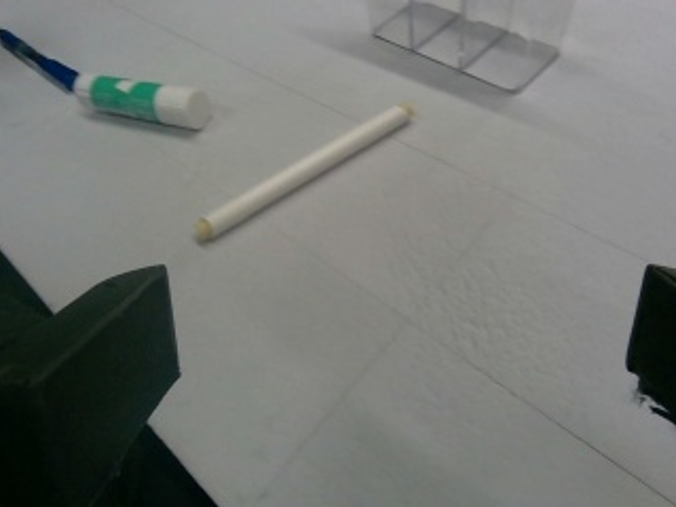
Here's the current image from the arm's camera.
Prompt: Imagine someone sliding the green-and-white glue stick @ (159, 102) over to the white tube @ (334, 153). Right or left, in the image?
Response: Right

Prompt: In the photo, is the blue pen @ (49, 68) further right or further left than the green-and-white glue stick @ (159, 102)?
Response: Left

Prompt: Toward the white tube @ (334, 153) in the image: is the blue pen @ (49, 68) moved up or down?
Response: Down

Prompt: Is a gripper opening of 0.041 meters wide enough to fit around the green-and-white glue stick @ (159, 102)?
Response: Yes

